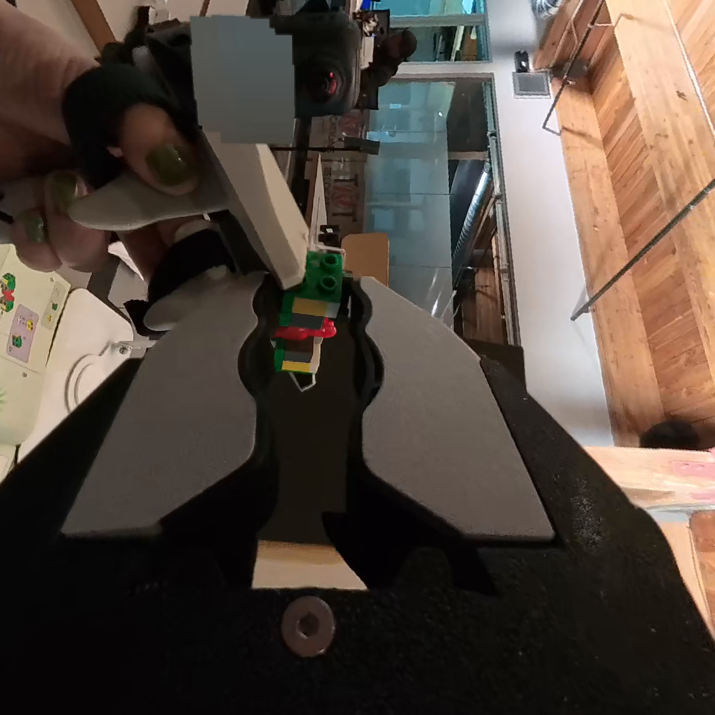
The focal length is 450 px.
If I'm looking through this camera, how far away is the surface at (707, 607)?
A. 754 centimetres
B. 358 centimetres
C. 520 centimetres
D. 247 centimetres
B. 358 centimetres

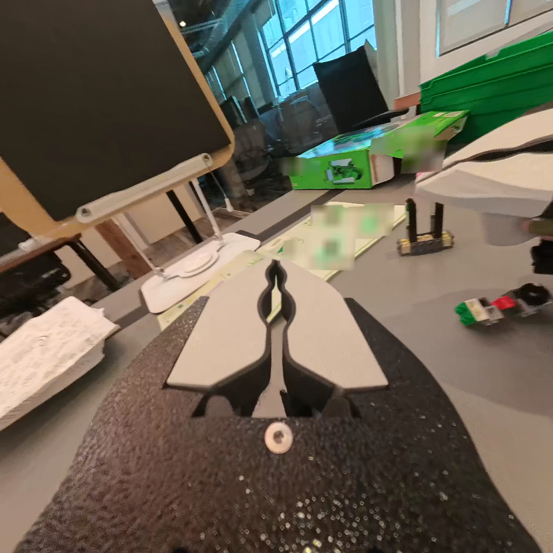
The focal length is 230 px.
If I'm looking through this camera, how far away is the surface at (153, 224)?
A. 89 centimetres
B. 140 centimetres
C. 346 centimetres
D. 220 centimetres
C. 346 centimetres

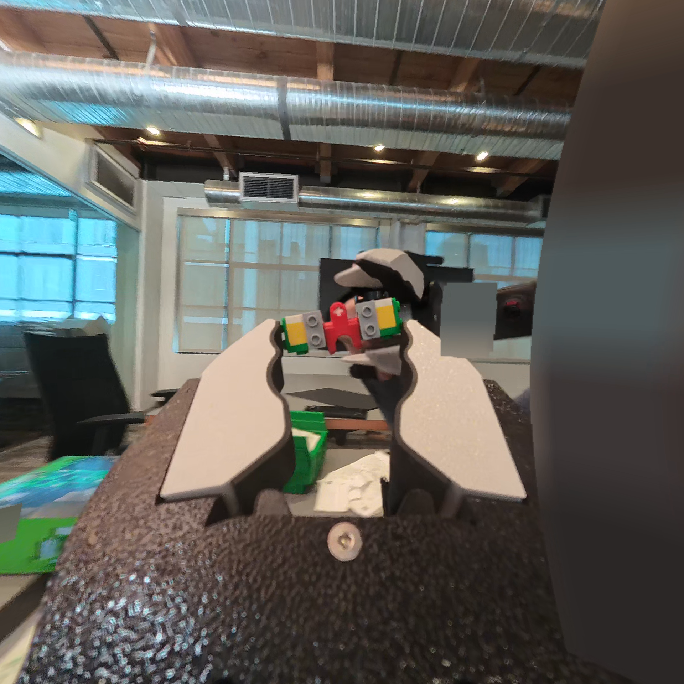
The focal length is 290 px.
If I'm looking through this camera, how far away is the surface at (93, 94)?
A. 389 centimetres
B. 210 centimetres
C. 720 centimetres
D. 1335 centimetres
B. 210 centimetres

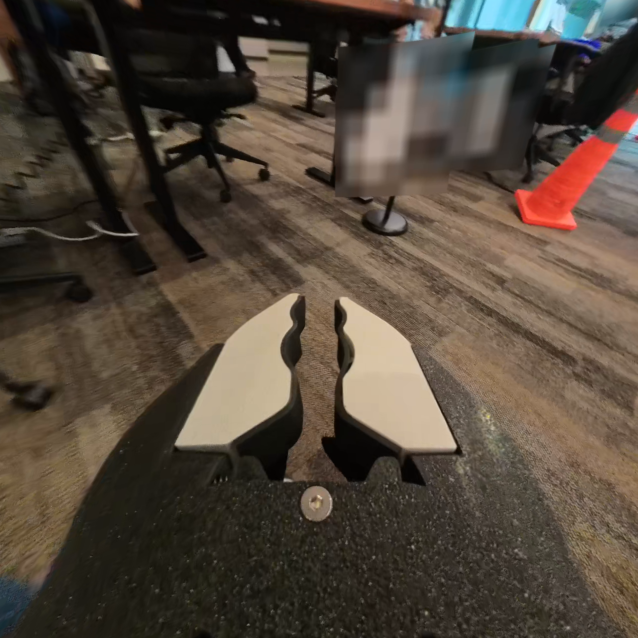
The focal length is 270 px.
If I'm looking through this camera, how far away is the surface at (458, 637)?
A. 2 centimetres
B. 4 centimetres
B. 4 centimetres

